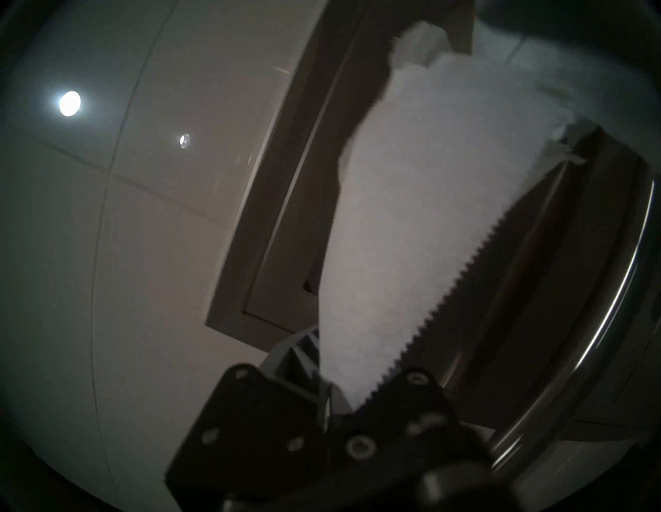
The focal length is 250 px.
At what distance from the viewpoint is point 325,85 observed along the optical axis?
0.139 m

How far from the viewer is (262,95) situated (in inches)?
5.82

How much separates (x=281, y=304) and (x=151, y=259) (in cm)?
10.5

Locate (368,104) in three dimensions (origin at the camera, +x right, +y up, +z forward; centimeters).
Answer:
(2.3, 9.1, 14.1)

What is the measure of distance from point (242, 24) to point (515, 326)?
289 mm

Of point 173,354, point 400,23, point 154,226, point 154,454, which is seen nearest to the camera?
point 400,23

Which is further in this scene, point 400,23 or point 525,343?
point 525,343

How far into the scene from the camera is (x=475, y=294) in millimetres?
168

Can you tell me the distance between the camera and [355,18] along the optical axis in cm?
12.9

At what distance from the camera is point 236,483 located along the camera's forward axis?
0.042 meters

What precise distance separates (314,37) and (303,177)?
8.6cm

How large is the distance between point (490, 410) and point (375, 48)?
0.914 feet

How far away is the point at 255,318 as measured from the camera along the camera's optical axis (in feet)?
0.563

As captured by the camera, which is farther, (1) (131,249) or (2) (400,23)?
(1) (131,249)

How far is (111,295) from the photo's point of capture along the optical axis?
18.3 cm

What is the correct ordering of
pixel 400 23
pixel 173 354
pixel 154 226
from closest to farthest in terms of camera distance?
pixel 400 23
pixel 154 226
pixel 173 354

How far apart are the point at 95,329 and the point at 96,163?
146 mm

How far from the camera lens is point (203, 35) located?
0.459 feet

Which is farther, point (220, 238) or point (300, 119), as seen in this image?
point (220, 238)

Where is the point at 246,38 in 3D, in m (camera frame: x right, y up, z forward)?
(-0.054, 0.142, 0.140)

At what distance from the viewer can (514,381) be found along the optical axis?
0.179m

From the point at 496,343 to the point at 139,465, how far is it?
0.406m

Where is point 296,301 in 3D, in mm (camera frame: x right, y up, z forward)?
(-22, -30, 168)
